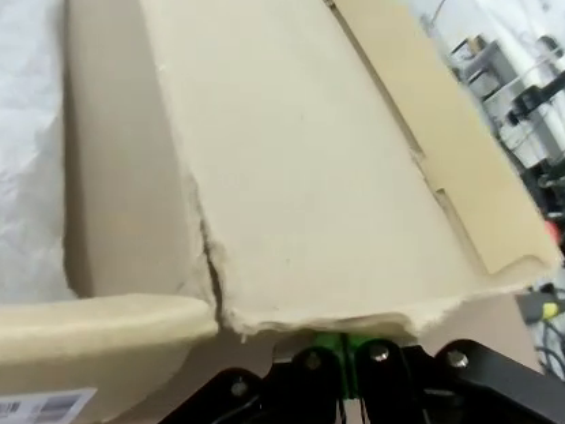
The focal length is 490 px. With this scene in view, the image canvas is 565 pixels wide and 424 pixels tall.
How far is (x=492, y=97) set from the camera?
99.2cm

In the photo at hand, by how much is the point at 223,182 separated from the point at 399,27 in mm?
248

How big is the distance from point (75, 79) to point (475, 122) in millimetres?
218

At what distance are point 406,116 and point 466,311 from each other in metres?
0.153

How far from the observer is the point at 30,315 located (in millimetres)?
69

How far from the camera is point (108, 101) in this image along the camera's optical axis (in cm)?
12.9

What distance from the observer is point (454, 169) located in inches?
10.91

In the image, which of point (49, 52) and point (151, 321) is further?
point (49, 52)

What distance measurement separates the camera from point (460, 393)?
0.311 feet

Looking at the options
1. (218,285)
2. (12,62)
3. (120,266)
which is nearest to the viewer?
(218,285)

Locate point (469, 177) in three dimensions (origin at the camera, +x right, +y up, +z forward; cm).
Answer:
(10.8, 1.8, 27.1)

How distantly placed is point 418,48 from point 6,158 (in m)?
0.257

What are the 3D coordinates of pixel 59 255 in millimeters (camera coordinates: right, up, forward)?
(-63, -13, 131)

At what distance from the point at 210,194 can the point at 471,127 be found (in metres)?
0.218

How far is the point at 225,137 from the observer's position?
11.7 cm

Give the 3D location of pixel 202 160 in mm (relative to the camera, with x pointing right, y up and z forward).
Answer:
(-17, 11, 104)

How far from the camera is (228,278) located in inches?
3.53

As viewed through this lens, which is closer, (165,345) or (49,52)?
(165,345)

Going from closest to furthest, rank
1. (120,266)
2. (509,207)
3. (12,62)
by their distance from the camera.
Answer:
(120,266)
(12,62)
(509,207)

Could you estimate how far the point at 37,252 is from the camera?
0.400 feet

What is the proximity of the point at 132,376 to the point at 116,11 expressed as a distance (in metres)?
0.101

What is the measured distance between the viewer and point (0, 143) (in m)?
0.124

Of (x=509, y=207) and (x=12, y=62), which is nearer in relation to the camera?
(x=12, y=62)
